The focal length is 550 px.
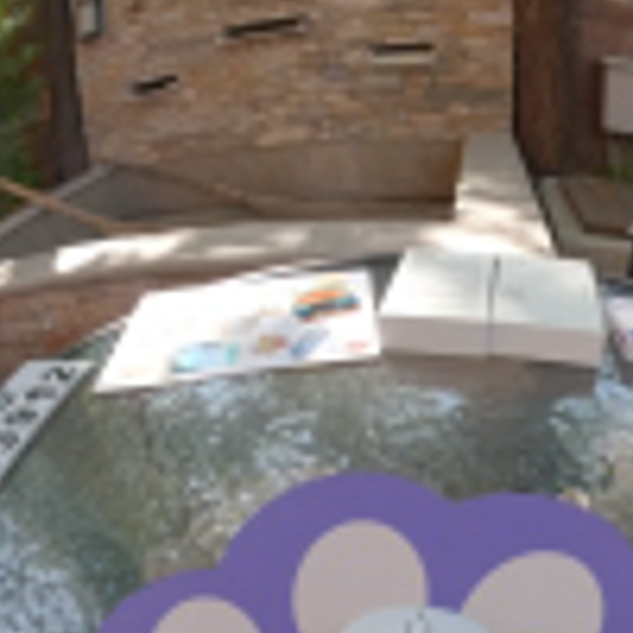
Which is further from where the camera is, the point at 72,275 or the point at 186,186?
the point at 186,186

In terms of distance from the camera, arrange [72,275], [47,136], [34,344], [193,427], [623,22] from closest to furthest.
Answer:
[193,427], [72,275], [34,344], [623,22], [47,136]

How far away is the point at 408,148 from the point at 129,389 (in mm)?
2812

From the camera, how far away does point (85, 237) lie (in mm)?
3043

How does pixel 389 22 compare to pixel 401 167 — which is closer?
pixel 389 22

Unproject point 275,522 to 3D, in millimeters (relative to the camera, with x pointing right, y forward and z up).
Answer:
(-22, 254, -97)

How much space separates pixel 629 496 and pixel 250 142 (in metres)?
3.191

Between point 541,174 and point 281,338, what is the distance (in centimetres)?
266.5

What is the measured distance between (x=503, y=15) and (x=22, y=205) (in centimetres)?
289.1

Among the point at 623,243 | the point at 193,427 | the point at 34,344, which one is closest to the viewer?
the point at 193,427

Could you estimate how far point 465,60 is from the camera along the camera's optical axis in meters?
2.661

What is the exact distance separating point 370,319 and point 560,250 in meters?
1.789

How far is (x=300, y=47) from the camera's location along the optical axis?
2827 mm

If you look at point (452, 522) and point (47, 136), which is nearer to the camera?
point (452, 522)

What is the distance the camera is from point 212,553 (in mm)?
243

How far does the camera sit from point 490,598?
198 mm

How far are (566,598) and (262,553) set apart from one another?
0.139 m

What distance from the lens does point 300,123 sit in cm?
304.6

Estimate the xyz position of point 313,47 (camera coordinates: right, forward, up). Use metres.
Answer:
(-0.082, 2.819, 1.523)

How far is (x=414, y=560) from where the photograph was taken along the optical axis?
0.732 ft

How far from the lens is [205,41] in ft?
9.518

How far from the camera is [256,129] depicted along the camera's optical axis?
10.231ft

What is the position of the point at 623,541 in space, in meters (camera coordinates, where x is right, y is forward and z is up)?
(0.141, 0.211, -0.098)
